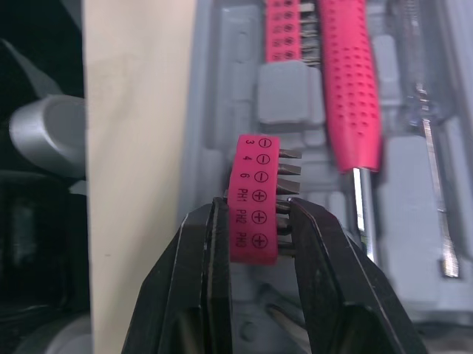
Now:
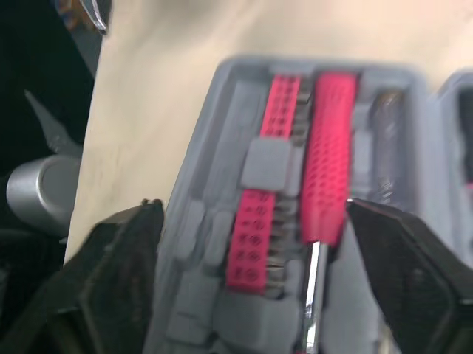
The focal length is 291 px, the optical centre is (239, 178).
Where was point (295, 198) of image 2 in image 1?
[322, 126]
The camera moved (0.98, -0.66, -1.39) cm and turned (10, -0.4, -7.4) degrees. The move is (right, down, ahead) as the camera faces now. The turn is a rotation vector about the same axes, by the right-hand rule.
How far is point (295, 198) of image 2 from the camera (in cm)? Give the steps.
Same point in image 1: (322, 126)
Lens distortion: small
Corrected for the turn = (322, 126) rotated by (-10, 0.4, 7.4) degrees = (326, 188)
Shift in x = 326 - 295 = 31 px
Pixels from centre = 326 - 239 = 87 px
Depth = (focal length · move right - pixels from centre · move ahead) / shift = (291 · 0.98 - 87 · (-1.39)) / 31 = (285.18 - (-120.93)) / 31 = 406.11 / 31 = 13.1 cm
